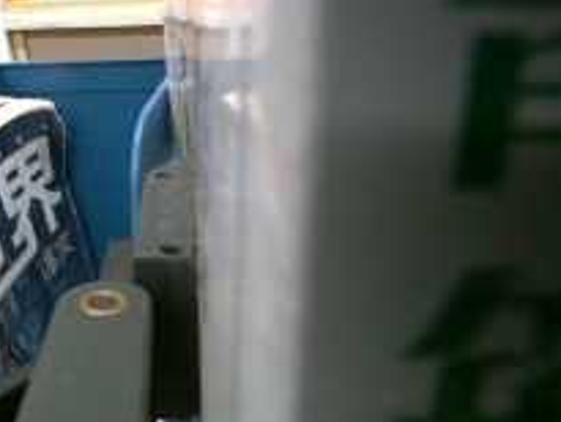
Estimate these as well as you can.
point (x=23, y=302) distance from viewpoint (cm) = 21
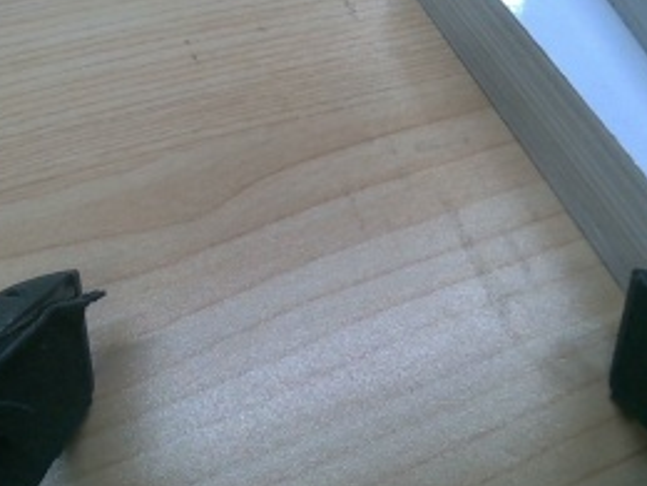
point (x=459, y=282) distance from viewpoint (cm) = 11
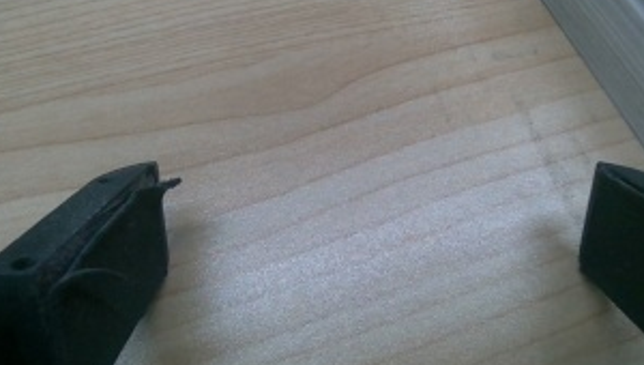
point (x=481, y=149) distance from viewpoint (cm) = 11
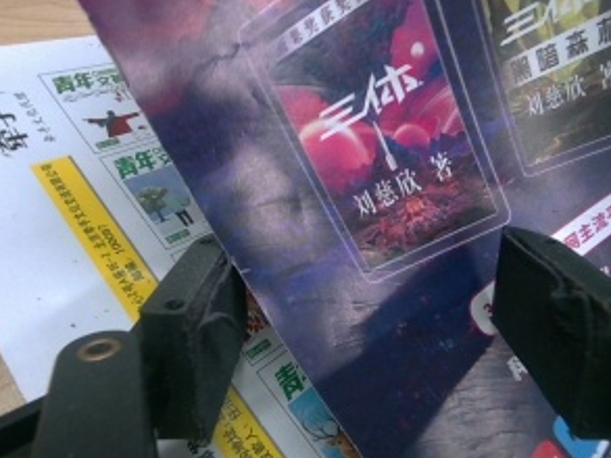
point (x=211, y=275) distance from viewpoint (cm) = 8
